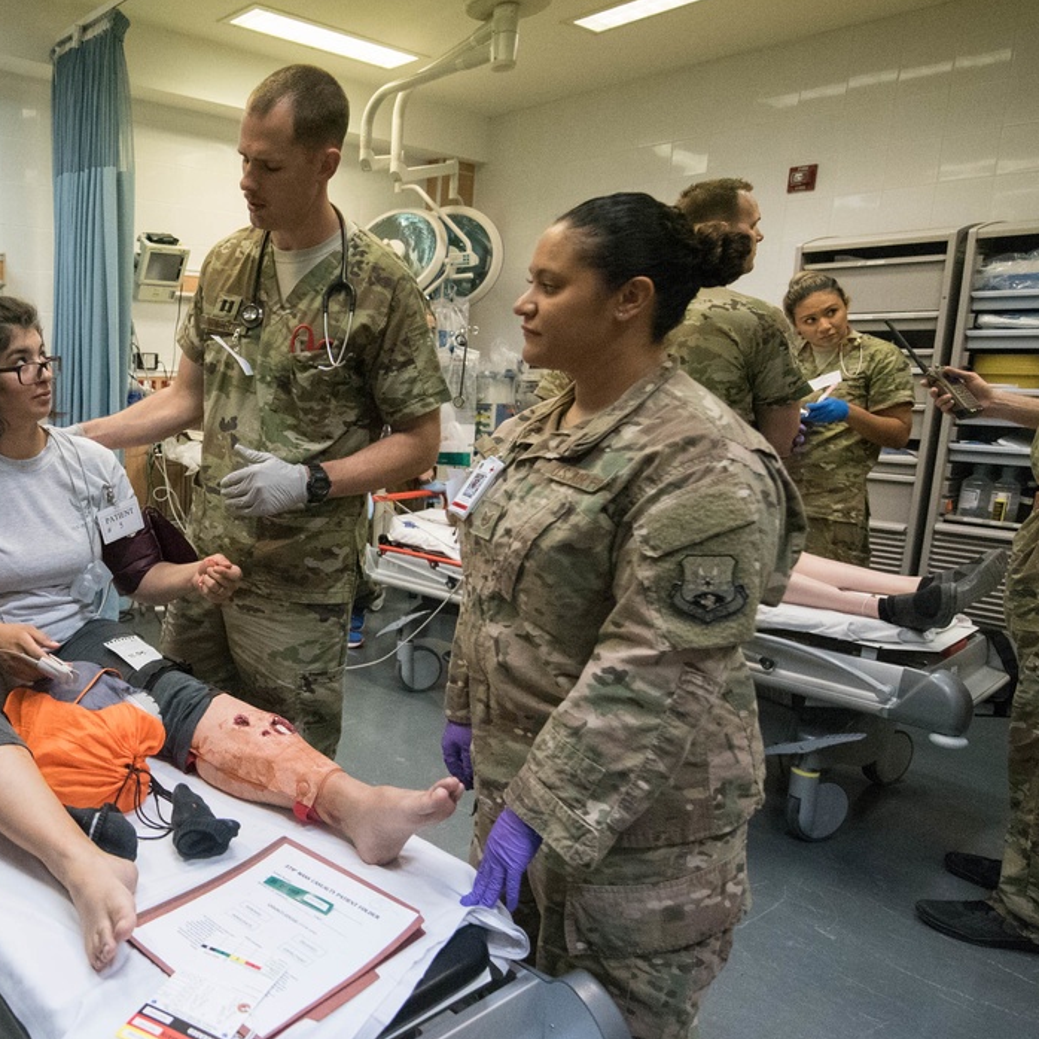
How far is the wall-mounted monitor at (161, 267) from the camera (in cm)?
505.1
